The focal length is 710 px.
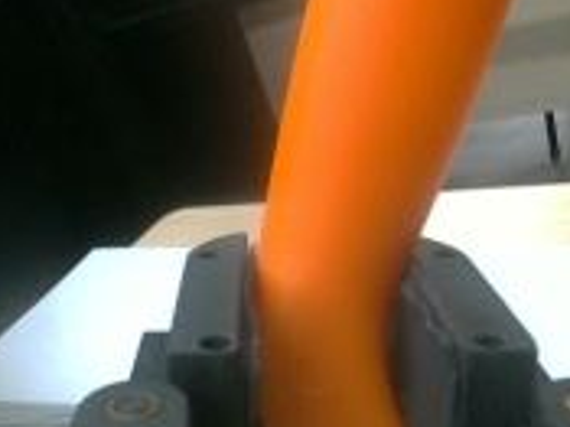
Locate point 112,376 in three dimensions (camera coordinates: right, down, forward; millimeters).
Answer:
(-114, 107, 456)

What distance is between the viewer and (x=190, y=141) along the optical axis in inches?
55.82

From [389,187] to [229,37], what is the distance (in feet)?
4.326

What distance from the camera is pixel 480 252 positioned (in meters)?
0.424

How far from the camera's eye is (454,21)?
0.081m

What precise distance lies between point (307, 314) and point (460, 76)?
0.109ft

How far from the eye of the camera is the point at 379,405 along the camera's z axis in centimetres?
9.0

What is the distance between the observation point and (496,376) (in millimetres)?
72

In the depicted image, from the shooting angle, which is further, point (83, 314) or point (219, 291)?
point (83, 314)

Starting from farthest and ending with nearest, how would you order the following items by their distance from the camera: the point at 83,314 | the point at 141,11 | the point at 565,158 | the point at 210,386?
the point at 565,158, the point at 141,11, the point at 83,314, the point at 210,386

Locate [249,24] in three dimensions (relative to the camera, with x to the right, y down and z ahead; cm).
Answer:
(-8.5, -43.4, 165.7)

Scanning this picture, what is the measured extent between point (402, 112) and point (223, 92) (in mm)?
1330

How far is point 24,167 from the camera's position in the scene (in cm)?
133.8

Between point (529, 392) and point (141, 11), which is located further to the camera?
point (141, 11)

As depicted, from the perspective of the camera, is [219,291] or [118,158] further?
[118,158]

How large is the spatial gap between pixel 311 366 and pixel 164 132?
1356mm

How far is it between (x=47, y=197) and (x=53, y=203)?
0.018 meters

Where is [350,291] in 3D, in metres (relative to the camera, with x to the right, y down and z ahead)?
(0.008, 0.010, 0.086)

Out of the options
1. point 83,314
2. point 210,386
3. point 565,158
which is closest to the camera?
point 210,386

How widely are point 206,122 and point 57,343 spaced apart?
924mm

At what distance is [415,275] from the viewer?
0.090 meters

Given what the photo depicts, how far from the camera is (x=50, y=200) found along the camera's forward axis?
4.497 feet

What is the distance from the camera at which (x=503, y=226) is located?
1.530 ft
